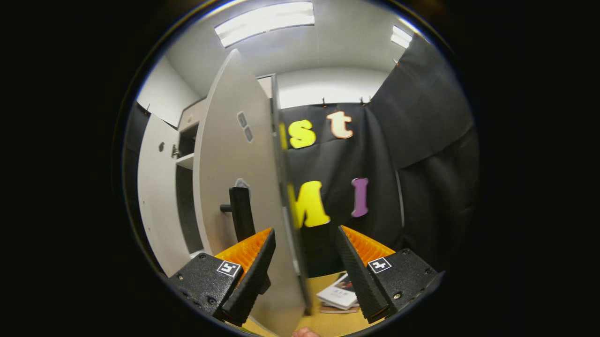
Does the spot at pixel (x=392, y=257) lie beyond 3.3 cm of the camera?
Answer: Yes
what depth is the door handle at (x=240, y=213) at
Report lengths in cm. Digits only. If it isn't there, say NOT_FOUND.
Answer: 14.5
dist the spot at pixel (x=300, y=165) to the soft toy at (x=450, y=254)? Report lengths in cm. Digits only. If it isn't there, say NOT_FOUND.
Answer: NOT_FOUND
